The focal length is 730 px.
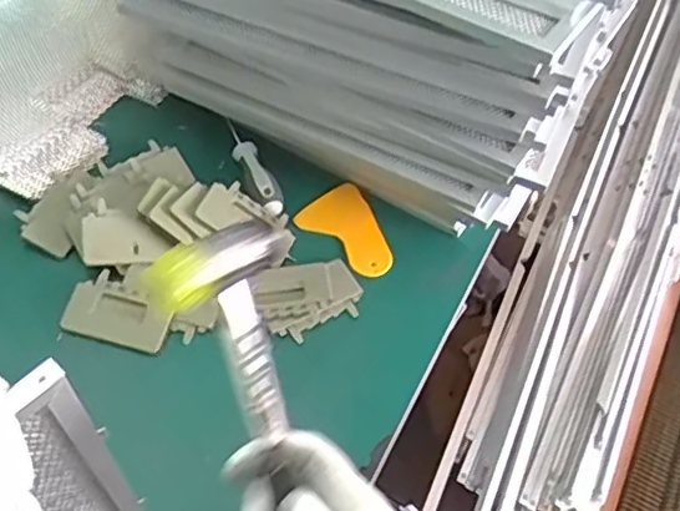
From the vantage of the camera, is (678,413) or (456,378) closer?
(678,413)

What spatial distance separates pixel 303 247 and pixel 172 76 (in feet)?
0.644

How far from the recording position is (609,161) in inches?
38.03

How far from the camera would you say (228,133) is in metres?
0.716

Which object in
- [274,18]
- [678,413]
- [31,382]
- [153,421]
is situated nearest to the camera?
[31,382]

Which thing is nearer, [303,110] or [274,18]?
[274,18]

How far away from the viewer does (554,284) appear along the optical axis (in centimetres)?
85.2

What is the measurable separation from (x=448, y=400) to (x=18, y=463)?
0.953 meters

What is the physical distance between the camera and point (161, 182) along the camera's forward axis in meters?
0.631

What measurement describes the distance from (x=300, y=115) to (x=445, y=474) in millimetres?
392

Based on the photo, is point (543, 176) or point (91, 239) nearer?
point (543, 176)

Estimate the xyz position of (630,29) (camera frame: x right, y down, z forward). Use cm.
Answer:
(52.0, -40.4, 129.7)

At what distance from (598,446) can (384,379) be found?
270mm

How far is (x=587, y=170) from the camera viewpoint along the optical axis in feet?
3.201

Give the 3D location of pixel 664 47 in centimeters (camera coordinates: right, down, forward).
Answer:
(60.3, -38.5, 134.7)

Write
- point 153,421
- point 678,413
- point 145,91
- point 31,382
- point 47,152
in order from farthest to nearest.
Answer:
point 678,413, point 145,91, point 47,152, point 153,421, point 31,382

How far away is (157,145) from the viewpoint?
0.683m

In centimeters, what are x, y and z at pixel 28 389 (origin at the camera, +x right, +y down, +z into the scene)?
(-11.9, 5.1, 27.7)

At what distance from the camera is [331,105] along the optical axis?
0.592 m

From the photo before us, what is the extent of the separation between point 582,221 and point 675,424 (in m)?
0.355

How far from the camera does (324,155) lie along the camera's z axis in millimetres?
673

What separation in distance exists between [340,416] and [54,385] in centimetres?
33.4

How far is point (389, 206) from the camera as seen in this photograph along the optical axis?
67.4 centimetres
